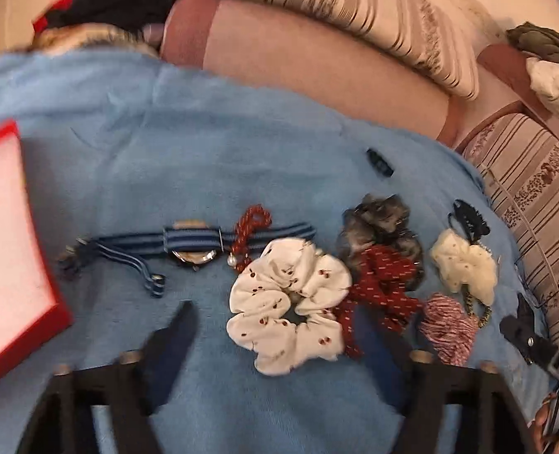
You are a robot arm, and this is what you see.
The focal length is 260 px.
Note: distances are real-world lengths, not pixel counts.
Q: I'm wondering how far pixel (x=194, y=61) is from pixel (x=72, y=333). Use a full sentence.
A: In the real scene, pixel (x=72, y=333) and pixel (x=194, y=61) are separated by 0.499m, point to point.
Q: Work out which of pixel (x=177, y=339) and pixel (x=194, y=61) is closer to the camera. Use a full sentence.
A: Checking pixel (x=177, y=339) against pixel (x=194, y=61), the one with less depth is pixel (x=177, y=339).
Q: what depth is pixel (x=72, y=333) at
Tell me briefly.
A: Pixel (x=72, y=333) appears at a camera distance of 0.111m.
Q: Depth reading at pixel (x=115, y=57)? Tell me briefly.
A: Pixel (x=115, y=57) is at a depth of 0.321m.
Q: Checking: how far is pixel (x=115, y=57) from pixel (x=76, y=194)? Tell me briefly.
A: Pixel (x=76, y=194) lies at a distance from pixel (x=115, y=57) of about 0.353m.
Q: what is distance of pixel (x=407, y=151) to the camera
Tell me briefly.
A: Along the camera's viewing axis, pixel (x=407, y=151) is 0.485m out.
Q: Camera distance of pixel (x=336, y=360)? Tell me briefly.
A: The camera's distance to pixel (x=336, y=360) comes out to 0.172m.
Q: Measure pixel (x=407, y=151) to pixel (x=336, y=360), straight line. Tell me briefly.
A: The Euclidean distance from pixel (x=407, y=151) to pixel (x=336, y=360) measures 0.472m.
